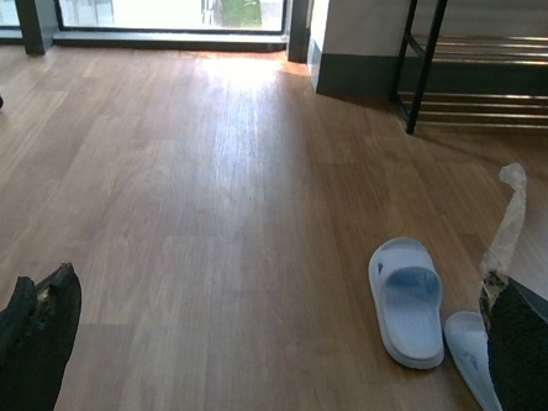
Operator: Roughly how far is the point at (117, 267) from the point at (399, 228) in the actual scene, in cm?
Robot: It comes to 49.4 cm.
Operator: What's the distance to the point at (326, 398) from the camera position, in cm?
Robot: 64.1 cm from the camera.
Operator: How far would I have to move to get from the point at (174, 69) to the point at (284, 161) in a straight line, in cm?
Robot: Roughly 58.7 cm in a straight line.
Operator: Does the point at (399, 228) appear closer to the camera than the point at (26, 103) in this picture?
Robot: yes
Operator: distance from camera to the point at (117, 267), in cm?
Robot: 78.8 cm.
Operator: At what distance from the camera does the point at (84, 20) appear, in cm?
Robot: I'd say 170.1 cm.
